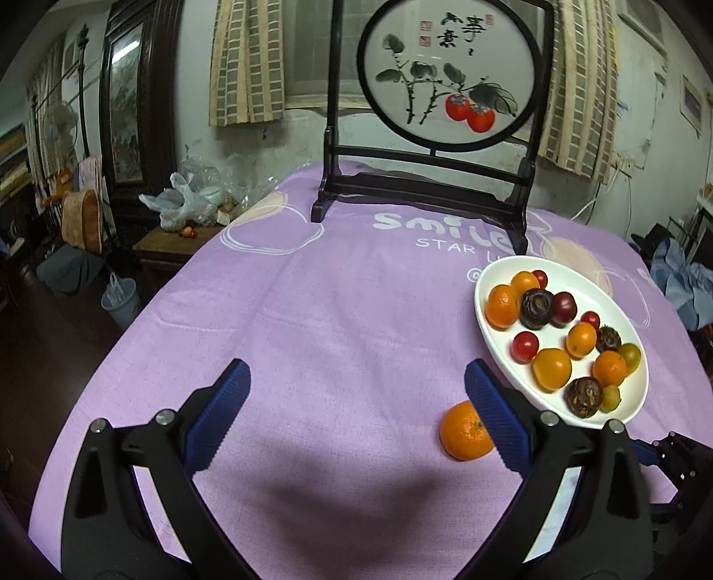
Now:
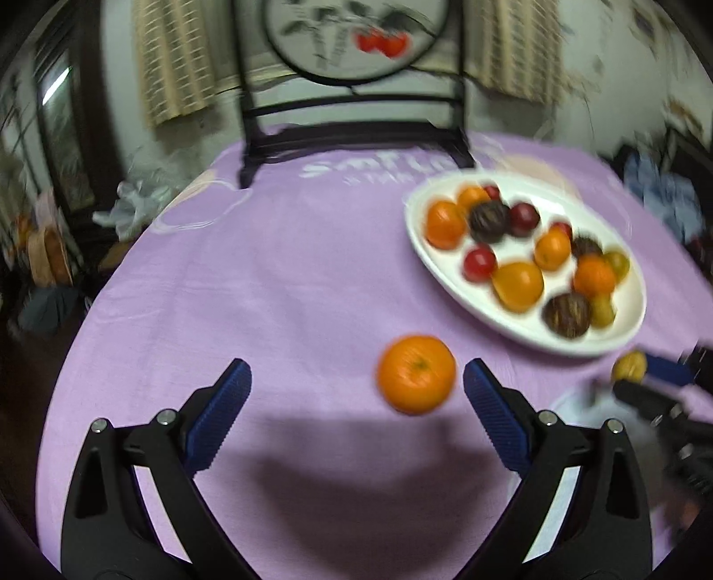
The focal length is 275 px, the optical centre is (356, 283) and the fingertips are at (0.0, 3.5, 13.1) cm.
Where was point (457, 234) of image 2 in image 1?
[512, 319]
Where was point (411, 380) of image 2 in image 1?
[470, 434]
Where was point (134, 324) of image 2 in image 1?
[204, 337]
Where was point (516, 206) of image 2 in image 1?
[559, 295]
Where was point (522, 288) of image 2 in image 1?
[555, 374]
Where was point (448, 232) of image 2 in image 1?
[506, 316]
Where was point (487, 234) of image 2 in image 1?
[534, 320]
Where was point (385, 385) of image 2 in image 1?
[447, 436]
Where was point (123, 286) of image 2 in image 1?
[190, 293]
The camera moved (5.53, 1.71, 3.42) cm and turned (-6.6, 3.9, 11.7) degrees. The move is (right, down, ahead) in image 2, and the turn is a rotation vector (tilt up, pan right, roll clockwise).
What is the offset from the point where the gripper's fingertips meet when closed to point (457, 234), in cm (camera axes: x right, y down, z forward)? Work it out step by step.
Match in image 1: (512, 319)
Lens distortion: too large to triangulate
Estimated depth ≈ 21.8 cm
Right of the camera ≈ 8.5 cm
Down from the camera ≈ -4.1 cm
From the fingertips = (right, down, depth) - fingertips = (8.5, -4.1, 21.8) - (0.0, 3.5, 13.1) = (8.5, -7.6, 8.7) cm
Is that point where the fingertips would close? no
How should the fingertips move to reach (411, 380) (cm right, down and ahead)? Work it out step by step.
Match in image 1: (470, 434)
Lens distortion: too large to triangulate
Estimated depth ≈ 13.0 cm
Right of the camera ≈ 2.8 cm
Down from the camera ≈ 4.9 cm
From the fingertips = (right, down, depth) - fingertips = (2.8, 4.9, 13.0) - (0.0, 3.5, 13.1) = (2.8, 1.4, -0.1) cm
Is that point where the fingertips would close? maybe
